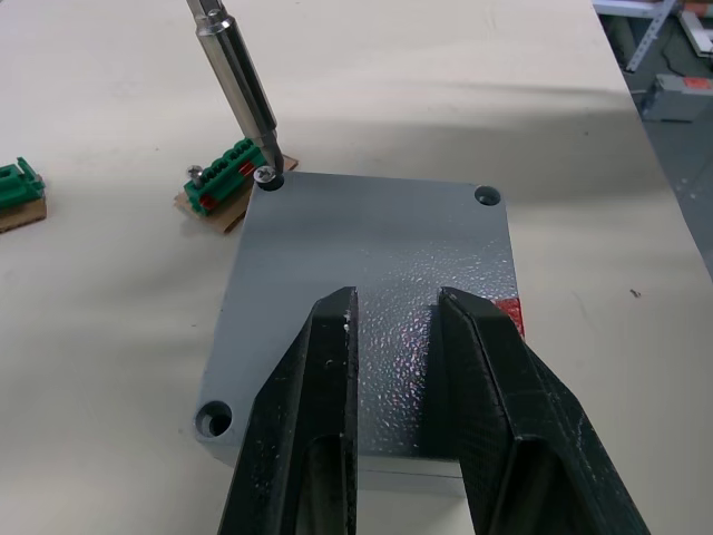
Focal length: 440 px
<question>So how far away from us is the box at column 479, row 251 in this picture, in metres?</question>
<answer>0.11 metres</answer>
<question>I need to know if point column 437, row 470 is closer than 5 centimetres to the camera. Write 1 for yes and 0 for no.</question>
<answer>0</answer>
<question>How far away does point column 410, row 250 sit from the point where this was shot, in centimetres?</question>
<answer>11 centimetres</answer>
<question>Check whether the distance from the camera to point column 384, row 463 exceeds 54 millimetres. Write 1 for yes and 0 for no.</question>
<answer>1</answer>
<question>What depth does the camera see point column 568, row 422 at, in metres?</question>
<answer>0.06 metres</answer>
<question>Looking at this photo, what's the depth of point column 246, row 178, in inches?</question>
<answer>8 inches</answer>
